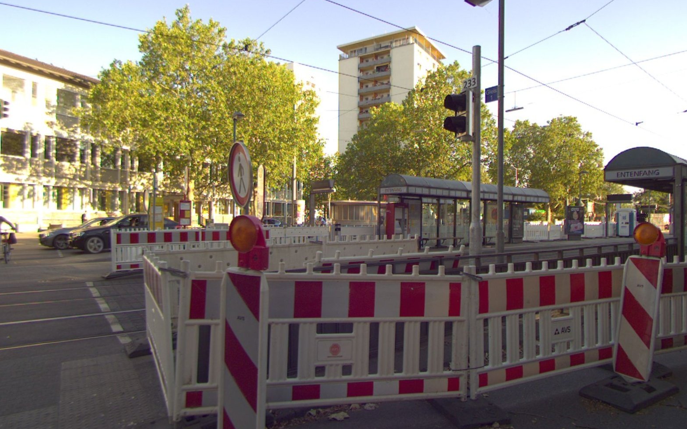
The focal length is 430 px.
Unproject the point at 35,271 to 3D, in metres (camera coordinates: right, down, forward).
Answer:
(-8.12, 1.45, 11.36)

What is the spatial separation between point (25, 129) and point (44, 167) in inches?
112

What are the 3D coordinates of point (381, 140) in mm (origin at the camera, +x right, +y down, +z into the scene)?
(4800, -9011, 54823)

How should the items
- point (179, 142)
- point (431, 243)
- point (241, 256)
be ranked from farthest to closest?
point (179, 142) → point (431, 243) → point (241, 256)

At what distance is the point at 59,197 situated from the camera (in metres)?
34.6

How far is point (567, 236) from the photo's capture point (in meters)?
29.3

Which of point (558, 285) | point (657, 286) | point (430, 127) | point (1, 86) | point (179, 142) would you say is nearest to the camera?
point (558, 285)

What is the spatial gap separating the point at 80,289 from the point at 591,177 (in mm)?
75197

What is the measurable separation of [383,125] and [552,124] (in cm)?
2814

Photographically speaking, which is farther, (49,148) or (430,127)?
(430,127)

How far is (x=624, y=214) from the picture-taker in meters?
34.7

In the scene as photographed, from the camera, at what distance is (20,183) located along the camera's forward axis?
3197 cm

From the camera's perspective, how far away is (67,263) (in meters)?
13.1

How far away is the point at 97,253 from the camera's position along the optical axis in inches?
601

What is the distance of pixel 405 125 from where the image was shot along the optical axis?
57.6 meters

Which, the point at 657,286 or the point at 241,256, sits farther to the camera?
the point at 657,286

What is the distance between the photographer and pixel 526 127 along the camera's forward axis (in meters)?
72.4

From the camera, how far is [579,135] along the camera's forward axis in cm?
7201

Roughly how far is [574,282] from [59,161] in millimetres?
39157

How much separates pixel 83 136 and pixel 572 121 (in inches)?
2706

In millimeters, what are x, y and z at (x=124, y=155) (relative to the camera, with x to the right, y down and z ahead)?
(-20018, -5159, 39359)

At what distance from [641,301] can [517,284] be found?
119 centimetres
